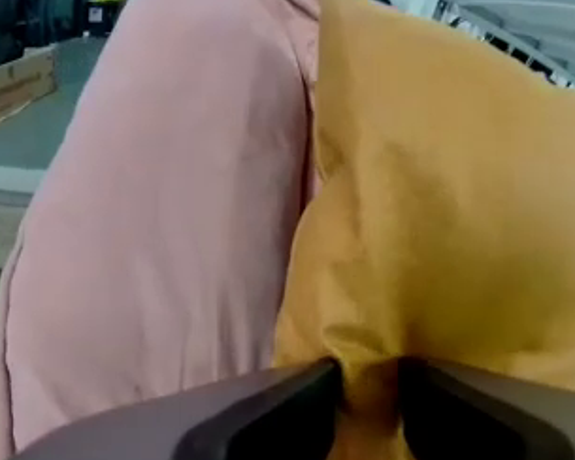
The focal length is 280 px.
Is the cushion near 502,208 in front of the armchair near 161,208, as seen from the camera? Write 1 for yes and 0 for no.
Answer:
1
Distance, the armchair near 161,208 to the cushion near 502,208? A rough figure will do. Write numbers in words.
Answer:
fourteen centimetres
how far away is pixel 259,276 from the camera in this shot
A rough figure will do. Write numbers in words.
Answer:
sixteen centimetres
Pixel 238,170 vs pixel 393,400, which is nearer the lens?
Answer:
pixel 393,400
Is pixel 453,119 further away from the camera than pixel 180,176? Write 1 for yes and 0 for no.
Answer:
0
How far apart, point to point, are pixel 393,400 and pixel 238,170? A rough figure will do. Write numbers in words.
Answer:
thirteen centimetres
